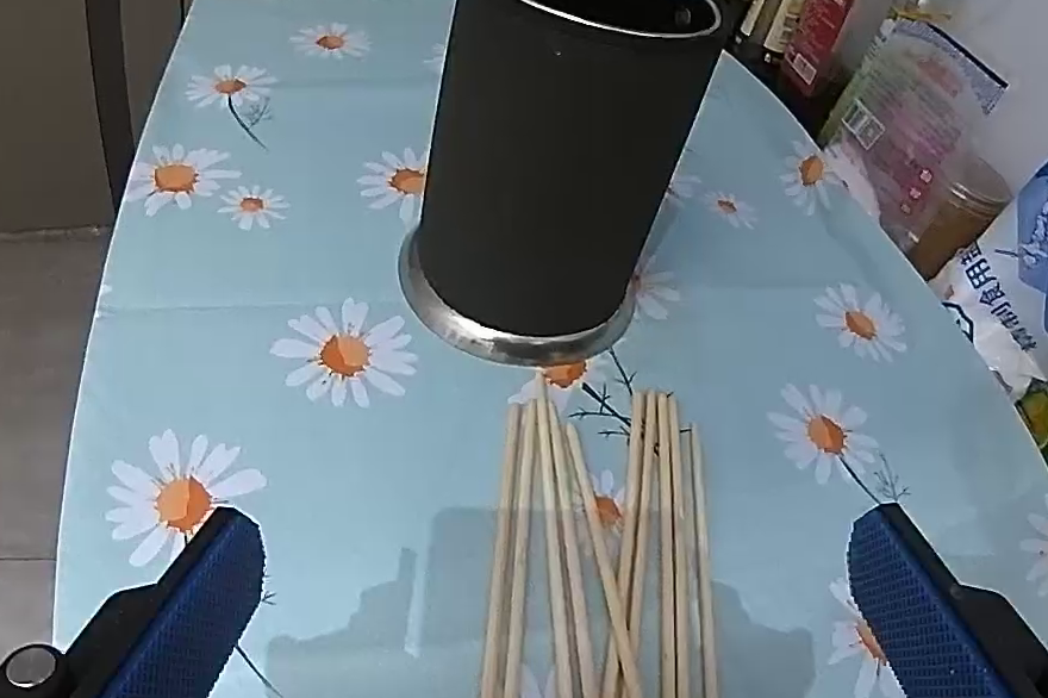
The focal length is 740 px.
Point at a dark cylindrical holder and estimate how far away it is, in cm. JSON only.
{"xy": [580, 58], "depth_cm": 23.6}
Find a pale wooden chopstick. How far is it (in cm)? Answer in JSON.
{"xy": [507, 478], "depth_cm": 28.7}
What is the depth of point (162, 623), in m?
0.07
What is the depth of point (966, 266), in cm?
38.7
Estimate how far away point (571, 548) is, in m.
0.27
